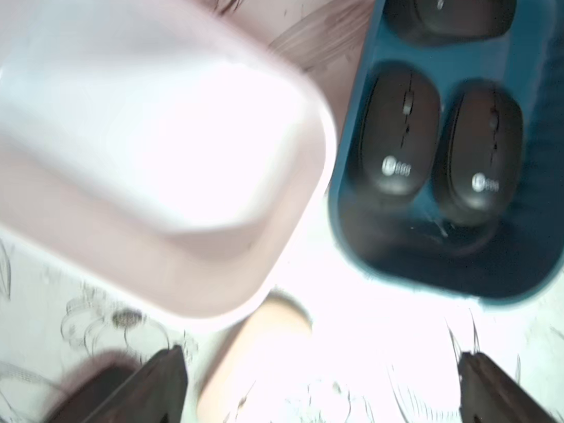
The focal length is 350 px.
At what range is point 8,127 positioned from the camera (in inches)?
10.89

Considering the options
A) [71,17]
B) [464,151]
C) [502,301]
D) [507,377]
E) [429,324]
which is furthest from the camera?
[429,324]

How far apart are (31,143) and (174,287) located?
0.15 meters

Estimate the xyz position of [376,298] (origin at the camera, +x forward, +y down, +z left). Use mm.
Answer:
(290, 67, -80)

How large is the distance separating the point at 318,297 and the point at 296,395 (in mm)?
82

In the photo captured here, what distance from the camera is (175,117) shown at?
26.7 cm

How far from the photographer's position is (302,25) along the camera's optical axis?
0.25 m

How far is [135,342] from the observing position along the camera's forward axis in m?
0.30

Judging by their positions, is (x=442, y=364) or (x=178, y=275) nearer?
(x=178, y=275)

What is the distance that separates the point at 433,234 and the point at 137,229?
0.23 meters

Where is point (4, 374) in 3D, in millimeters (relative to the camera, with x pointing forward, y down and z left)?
(313, 117, 212)

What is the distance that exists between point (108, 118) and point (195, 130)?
6.3cm

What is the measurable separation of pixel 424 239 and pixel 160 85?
23.2cm

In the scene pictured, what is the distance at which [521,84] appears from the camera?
248mm

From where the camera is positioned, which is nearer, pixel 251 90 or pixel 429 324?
pixel 251 90

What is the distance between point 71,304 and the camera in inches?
11.81

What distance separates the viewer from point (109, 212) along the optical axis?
0.28 m

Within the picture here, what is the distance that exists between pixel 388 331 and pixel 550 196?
6.33 inches

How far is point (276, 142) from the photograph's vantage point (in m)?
0.27

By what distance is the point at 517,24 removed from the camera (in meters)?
0.24

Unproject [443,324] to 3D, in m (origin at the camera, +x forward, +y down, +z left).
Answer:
(0.291, 0.090, -0.139)

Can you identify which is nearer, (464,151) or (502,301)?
(502,301)

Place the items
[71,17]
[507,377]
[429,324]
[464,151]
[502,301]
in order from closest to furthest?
[507,377] < [502,301] < [464,151] < [71,17] < [429,324]
